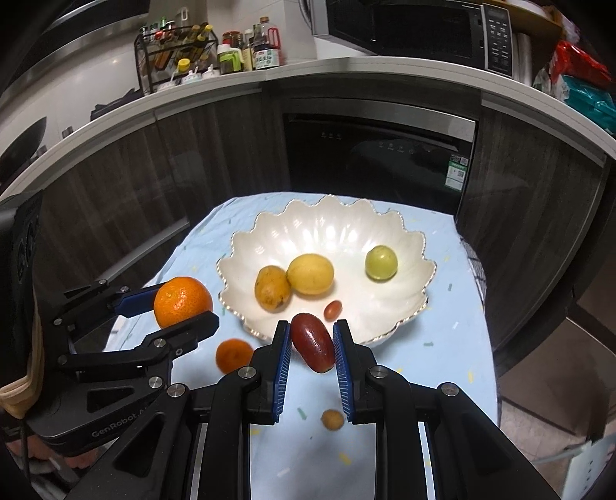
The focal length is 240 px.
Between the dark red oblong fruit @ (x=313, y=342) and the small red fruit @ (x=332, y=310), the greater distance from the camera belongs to the small red fruit.
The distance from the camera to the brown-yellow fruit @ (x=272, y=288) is 296 mm.
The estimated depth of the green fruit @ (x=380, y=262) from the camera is 315 mm.
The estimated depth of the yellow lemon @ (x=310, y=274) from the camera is 295 mm.
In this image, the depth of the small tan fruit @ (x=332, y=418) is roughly 195 mm.
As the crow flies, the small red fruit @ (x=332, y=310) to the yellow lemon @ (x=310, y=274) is 52 mm.
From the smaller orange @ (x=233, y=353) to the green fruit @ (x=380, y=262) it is 220 mm.
